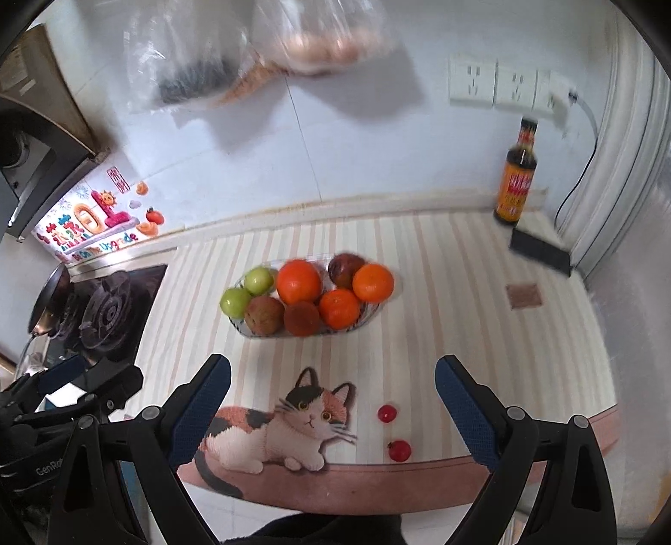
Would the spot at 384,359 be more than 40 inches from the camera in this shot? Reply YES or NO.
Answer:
NO
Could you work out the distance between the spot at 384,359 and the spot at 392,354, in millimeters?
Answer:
15
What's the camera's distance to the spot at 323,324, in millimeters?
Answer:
404
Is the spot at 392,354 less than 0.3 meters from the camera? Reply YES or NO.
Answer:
NO
